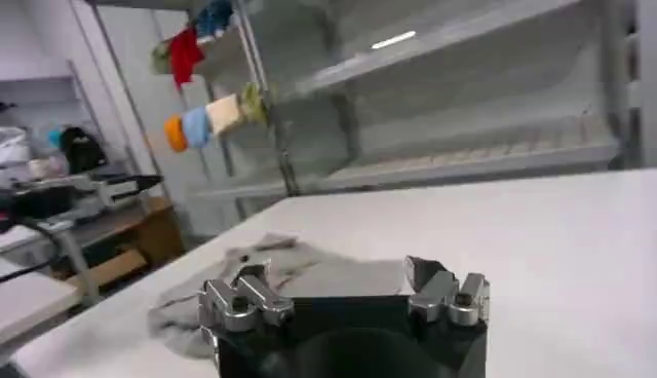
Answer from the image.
Q: Can you tell how far the spot at pixel 44,353 is from the camera? Reply in plain English.
A: It's 45.9 cm away.
Q: For this photo, is the spot at pixel 121,39 or the spot at pixel 616,58 closer to the camera? Reply in plain English.
A: The spot at pixel 616,58 is nearer the lens.
Q: Which object has the greater depth, the spot at pixel 590,293 or the spot at pixel 482,117? Reply in plain English.
A: I think the spot at pixel 482,117.
Q: Of the spot at pixel 630,348 and the spot at pixel 551,63, which lies nearer to the camera? Reply in plain English.
A: The spot at pixel 630,348 is closer.
